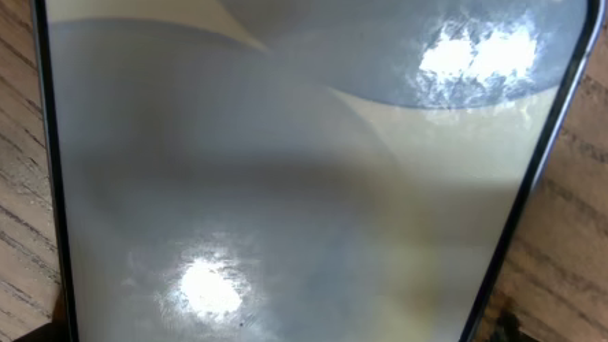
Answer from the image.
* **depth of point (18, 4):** 0.067 m.
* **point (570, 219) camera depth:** 0.084 m.
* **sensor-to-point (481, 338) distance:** 0.094 m.
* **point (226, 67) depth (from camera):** 0.068 m.
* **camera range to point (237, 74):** 0.069 m.
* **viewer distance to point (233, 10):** 0.065 m.
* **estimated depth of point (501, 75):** 0.070 m.
